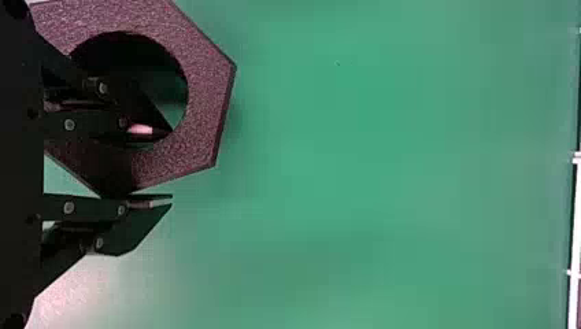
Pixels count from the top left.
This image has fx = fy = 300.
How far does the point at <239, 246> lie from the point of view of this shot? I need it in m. 0.212 m
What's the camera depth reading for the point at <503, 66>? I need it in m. 0.312 m
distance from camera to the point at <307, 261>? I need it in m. 0.235 m
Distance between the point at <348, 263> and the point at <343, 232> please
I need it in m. 0.029 m
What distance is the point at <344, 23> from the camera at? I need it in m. 0.235 m
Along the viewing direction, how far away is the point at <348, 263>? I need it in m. 0.250 m
